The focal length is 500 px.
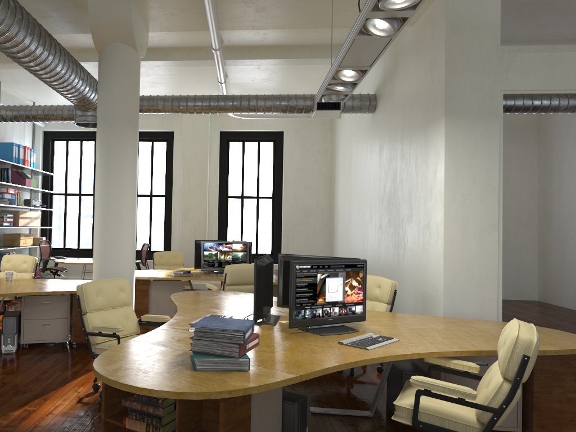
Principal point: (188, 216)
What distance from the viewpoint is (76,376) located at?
502 cm

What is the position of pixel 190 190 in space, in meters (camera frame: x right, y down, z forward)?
(0.05, -0.63, 12.27)

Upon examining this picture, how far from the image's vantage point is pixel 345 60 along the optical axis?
3.99 meters

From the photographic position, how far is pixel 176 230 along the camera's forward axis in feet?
41.1

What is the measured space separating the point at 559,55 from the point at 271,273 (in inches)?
150

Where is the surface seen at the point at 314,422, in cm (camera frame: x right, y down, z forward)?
(100, 164, 396)

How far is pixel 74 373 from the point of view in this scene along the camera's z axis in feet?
16.7

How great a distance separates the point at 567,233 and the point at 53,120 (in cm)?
1083

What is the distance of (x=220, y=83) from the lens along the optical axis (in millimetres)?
8598

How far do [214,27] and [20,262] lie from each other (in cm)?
458

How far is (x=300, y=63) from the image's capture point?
831 centimetres

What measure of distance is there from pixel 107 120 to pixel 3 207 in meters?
6.29

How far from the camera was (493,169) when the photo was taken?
5.19 metres

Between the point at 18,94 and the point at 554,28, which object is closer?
the point at 554,28

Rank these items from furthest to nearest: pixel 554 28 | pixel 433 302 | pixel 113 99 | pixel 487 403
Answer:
pixel 554 28, pixel 113 99, pixel 433 302, pixel 487 403

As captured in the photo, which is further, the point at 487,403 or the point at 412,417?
the point at 412,417

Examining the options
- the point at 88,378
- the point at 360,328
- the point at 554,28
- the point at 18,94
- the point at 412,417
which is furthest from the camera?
the point at 18,94

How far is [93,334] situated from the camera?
432 centimetres

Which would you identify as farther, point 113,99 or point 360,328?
point 113,99

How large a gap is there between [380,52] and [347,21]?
2.73 metres

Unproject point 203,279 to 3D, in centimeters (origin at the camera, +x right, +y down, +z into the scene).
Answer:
(24, 97, 768)

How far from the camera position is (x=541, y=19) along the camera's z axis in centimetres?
675

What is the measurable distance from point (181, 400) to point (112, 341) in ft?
5.98
